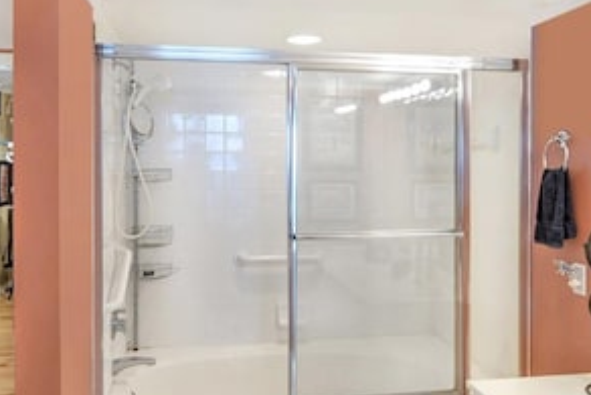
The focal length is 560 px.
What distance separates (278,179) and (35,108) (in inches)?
80.0

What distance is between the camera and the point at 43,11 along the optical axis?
1.77 meters

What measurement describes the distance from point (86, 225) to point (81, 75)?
0.57 m

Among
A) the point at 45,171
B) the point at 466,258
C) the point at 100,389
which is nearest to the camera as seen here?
the point at 45,171

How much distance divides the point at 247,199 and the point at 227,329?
2.78ft

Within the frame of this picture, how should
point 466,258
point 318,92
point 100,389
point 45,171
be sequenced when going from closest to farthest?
point 45,171 → point 100,389 → point 466,258 → point 318,92

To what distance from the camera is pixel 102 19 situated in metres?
2.50

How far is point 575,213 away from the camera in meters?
2.37

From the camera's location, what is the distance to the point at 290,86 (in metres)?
2.83

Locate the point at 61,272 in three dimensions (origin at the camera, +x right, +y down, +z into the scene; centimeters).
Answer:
(-75, 24, 181)

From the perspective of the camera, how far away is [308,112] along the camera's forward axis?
357 centimetres

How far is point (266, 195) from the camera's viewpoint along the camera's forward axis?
3654 millimetres

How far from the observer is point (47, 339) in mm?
1799

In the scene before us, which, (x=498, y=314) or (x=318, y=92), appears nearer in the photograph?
(x=498, y=314)

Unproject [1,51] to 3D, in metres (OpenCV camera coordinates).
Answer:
(-1.62, -0.80, 3.15)

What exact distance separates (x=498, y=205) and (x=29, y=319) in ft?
7.42

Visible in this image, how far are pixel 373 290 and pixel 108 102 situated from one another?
198 centimetres

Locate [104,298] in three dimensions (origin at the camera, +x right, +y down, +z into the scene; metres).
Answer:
(-0.88, 0.47, 2.57)

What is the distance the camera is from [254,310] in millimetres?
3646

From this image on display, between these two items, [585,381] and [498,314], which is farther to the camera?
[498,314]

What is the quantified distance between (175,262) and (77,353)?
1518mm

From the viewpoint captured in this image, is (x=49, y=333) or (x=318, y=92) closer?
(x=49, y=333)

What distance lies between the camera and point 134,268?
140 inches
